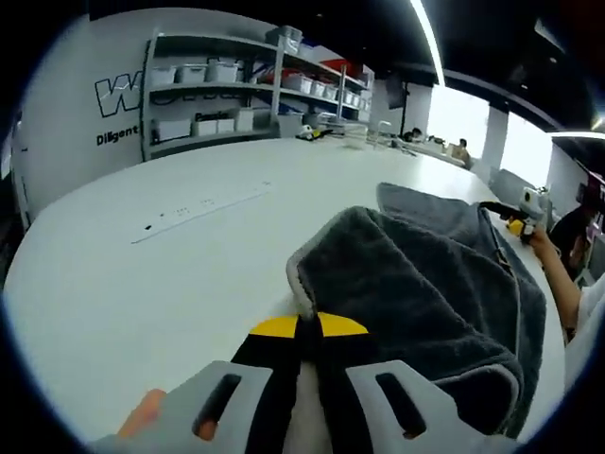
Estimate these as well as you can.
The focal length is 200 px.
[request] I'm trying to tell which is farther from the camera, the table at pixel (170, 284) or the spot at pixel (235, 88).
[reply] The spot at pixel (235, 88)
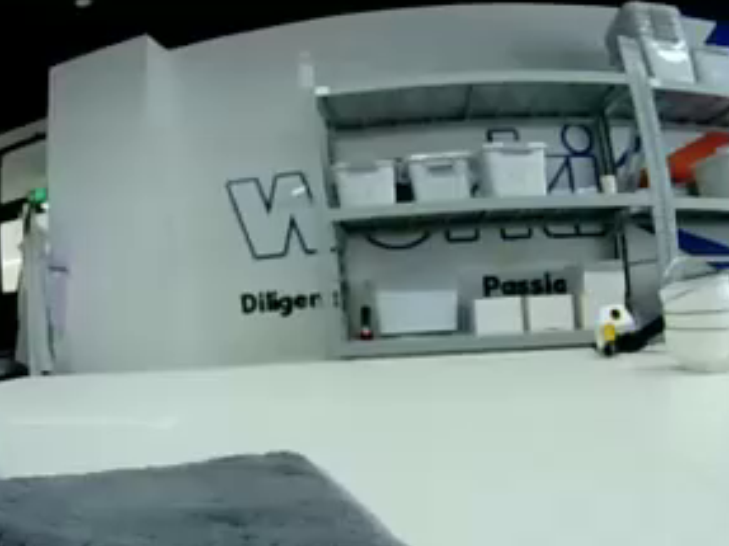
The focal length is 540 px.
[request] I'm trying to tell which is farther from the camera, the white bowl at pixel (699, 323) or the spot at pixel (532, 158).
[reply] The spot at pixel (532, 158)
